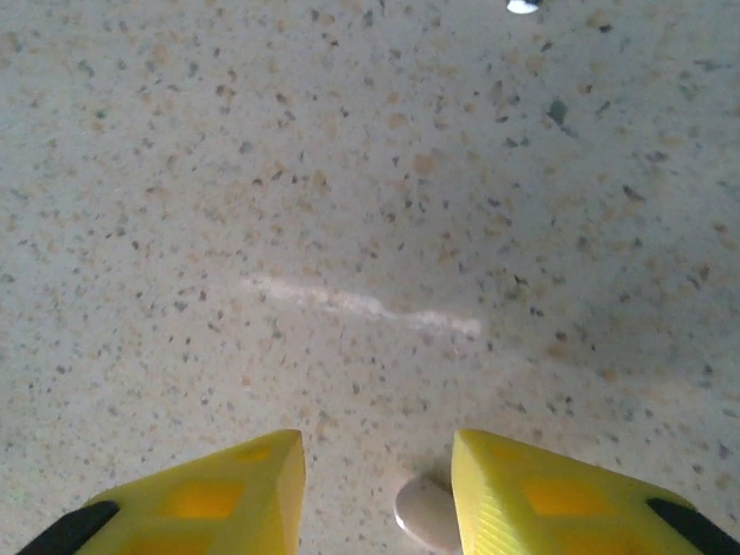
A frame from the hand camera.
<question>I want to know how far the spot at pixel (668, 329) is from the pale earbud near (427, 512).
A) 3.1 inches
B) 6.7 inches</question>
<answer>A) 3.1 inches</answer>
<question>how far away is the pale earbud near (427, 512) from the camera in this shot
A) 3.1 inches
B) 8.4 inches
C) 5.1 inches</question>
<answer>C) 5.1 inches</answer>
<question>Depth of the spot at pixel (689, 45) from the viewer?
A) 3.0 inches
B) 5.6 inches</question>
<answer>A) 3.0 inches</answer>
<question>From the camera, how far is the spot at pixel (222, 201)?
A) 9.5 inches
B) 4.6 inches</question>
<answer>B) 4.6 inches</answer>
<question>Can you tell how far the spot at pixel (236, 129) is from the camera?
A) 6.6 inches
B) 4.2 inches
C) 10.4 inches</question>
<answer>B) 4.2 inches</answer>
